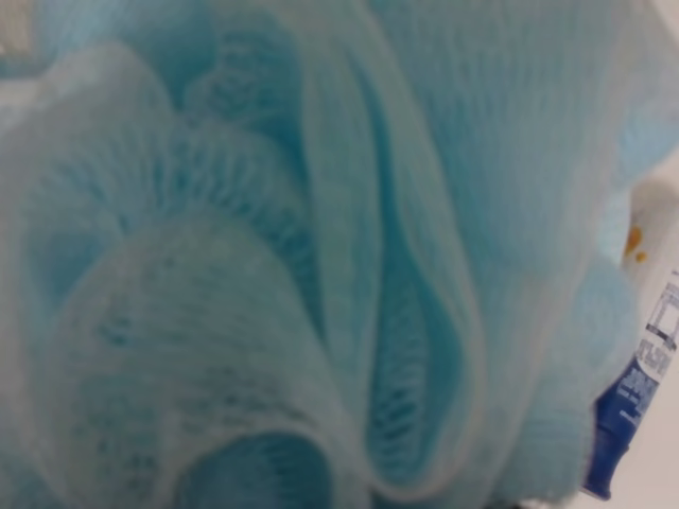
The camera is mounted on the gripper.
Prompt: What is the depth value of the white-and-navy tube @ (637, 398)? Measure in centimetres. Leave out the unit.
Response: 35.3

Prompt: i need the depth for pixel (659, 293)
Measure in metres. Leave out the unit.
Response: 0.362

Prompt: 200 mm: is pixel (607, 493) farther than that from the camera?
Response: Yes.

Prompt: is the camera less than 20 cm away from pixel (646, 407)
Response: No.

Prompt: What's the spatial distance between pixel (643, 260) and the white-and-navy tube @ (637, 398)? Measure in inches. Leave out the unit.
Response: 3.1

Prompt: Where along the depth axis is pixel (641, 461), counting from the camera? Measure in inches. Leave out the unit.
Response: 15.6

